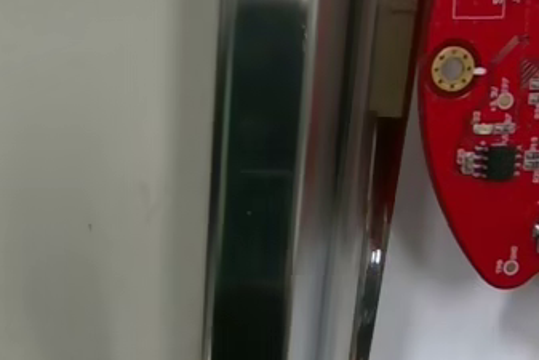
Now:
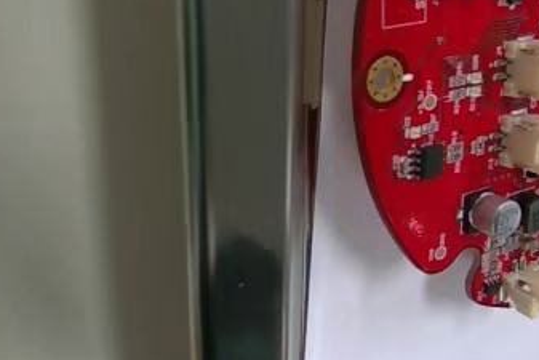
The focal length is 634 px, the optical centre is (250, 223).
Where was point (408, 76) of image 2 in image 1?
moved
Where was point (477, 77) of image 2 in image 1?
moved
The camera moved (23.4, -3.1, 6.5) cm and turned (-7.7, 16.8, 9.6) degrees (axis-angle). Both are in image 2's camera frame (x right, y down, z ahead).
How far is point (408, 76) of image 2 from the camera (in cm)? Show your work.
In image 1: it moved, so can't triangulate
Depth by eye ≈ 10.7 cm
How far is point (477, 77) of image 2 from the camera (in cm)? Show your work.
In image 1: it moved, so can't triangulate
Depth by eye ≈ 11.1 cm
